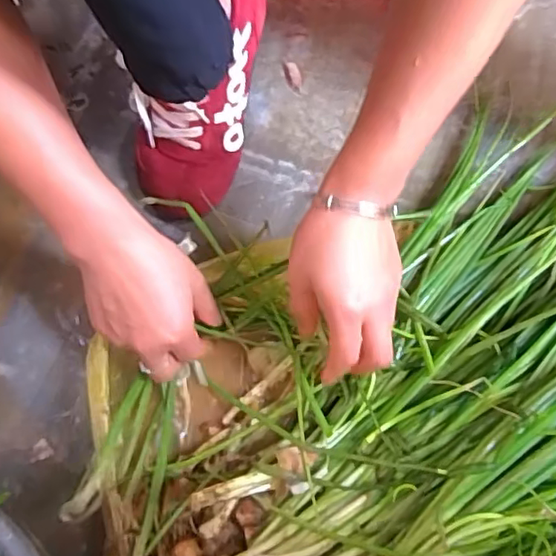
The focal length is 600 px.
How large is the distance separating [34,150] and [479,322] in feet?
1.087

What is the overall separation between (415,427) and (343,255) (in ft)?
0.466

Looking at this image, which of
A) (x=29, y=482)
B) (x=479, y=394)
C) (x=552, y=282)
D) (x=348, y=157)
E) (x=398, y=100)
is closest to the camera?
(x=398, y=100)

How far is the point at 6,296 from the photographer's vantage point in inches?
21.78

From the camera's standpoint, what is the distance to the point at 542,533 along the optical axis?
0.363 m

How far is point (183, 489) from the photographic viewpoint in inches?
18.12

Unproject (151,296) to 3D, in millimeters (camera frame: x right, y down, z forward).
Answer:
(-82, 12, 420)

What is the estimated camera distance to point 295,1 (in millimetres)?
640

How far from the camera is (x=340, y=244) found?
38.0 centimetres

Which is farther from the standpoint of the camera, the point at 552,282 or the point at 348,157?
the point at 552,282

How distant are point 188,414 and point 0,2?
31.1cm

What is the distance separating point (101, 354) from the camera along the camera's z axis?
47.1 cm

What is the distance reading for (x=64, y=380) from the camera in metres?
0.530

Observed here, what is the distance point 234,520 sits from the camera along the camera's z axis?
445 mm

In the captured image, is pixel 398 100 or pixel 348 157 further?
pixel 348 157

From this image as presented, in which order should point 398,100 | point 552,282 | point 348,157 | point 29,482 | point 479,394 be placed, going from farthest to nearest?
point 29,482 > point 552,282 > point 479,394 > point 348,157 > point 398,100

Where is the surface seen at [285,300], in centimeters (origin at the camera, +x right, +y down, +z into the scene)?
(1.0, 1.8, 49.2)

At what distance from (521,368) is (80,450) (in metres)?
0.359

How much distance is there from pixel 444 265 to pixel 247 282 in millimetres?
167

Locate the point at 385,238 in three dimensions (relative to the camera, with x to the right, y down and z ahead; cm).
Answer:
(7.5, -2.7, 39.7)

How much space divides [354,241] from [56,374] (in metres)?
0.294

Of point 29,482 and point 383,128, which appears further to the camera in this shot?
point 29,482

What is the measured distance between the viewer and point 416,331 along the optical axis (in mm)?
464
